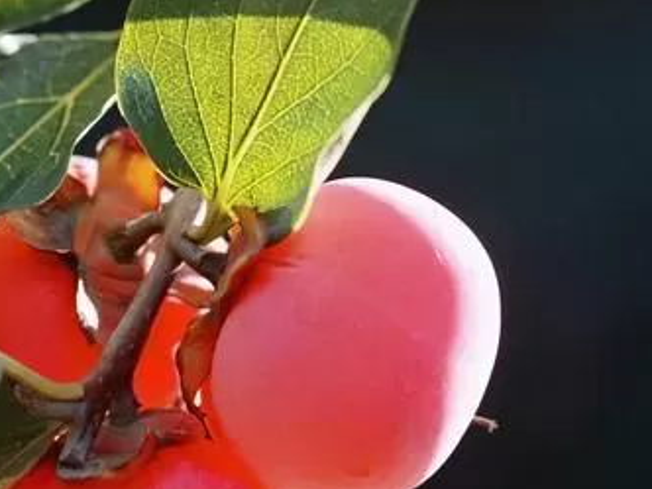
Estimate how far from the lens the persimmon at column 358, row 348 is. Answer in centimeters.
41.3

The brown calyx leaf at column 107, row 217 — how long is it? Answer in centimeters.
3.8

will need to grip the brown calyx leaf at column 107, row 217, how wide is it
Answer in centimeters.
1.4

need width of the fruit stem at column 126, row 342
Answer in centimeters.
0.5

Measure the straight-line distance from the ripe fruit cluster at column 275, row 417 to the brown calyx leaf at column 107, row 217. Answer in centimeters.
6.3

